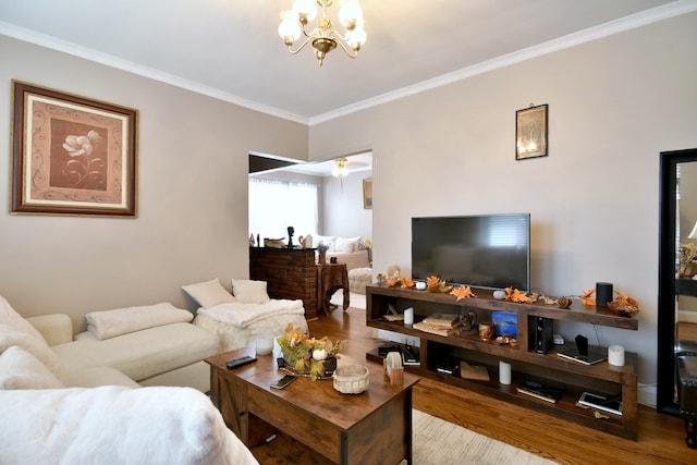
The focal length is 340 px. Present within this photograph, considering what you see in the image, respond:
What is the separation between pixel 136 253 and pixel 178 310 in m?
0.70

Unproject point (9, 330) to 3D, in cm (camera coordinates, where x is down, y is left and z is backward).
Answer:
(40, 140, -139)

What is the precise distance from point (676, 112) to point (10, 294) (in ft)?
16.2

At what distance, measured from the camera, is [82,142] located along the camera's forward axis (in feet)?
9.25

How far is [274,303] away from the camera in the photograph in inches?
135

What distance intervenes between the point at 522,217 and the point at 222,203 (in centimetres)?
300

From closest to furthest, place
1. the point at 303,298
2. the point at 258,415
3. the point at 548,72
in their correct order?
the point at 258,415
the point at 548,72
the point at 303,298

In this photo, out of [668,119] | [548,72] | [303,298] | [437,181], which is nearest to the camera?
[668,119]

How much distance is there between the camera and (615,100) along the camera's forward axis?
2.48 metres

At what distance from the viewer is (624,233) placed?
245 cm

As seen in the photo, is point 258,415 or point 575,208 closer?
point 258,415

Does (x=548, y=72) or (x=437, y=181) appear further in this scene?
(x=437, y=181)

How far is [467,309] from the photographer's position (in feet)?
10.1

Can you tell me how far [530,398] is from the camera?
2402 mm

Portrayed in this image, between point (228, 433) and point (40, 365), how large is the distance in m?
0.74

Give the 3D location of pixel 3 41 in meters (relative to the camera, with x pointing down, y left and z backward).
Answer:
(-1.41, 2.55, -2.49)

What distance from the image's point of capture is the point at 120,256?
304 centimetres

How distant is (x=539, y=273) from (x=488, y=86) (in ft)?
5.69

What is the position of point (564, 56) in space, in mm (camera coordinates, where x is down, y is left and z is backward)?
(-1409, -1726, -2688)

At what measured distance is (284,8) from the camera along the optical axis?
2.28 metres

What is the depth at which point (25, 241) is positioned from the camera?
102 inches

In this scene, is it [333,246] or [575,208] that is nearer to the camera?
[575,208]

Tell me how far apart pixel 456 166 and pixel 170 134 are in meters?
2.84
